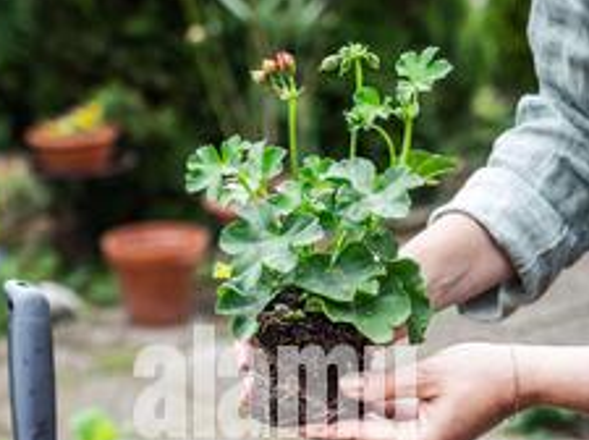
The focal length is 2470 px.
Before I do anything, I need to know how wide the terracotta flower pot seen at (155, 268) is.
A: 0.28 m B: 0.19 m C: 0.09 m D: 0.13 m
B
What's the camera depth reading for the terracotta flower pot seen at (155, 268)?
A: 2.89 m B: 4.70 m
B
